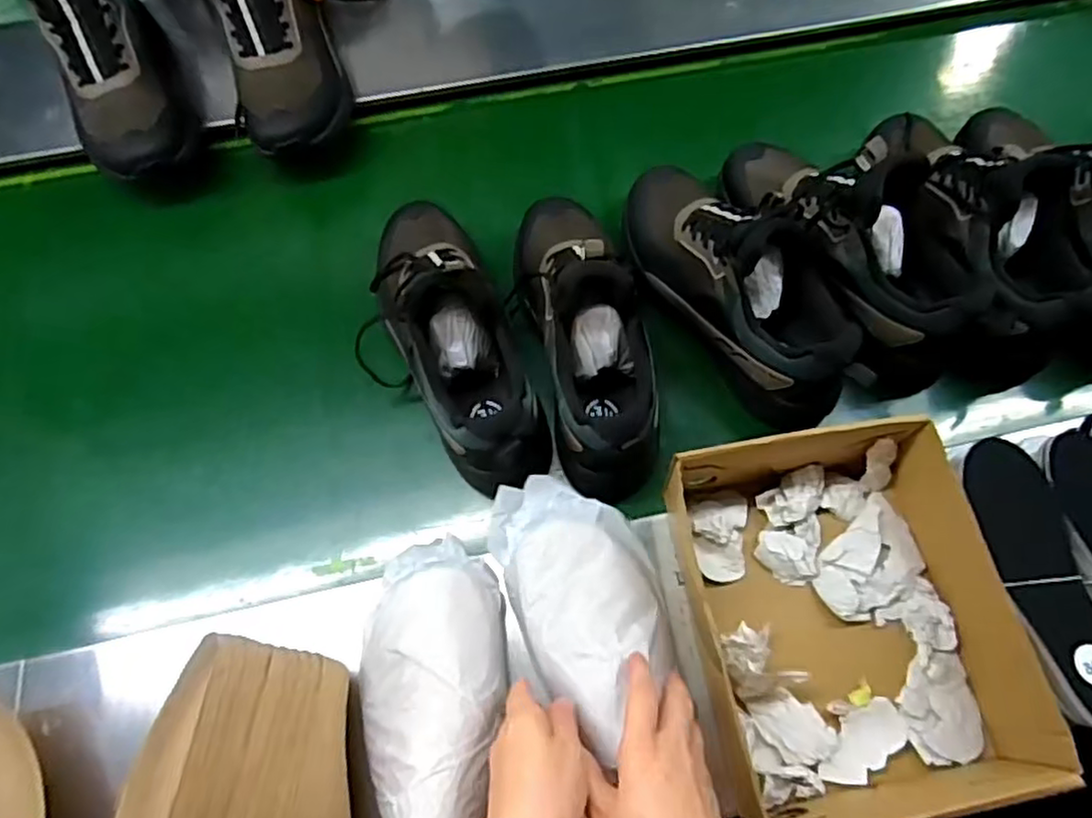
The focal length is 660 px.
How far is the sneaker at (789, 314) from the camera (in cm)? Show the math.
Opposite edges: (644, 171), (833, 410)
Physical size across the line of sight ≈ 29.3 cm
Size in pixels = sqrt((833 - 644)^2 + (410 - 171)^2) = 305 px
Distance from the camera = focal length * physical size / size in pixels = 660 * 29.3 / 305 = 63.4 cm
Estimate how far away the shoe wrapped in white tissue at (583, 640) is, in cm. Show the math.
Opposite edges: (507, 488), (613, 770)
Physical size across the line of sight ≈ 23.5 cm
Size in pixels = sqrt((613 - 507)^2 + (770 - 488)^2) = 301 px
Distance from the camera = focal length * physical size / size in pixels = 660 * 23.5 / 301 = 51.5 cm
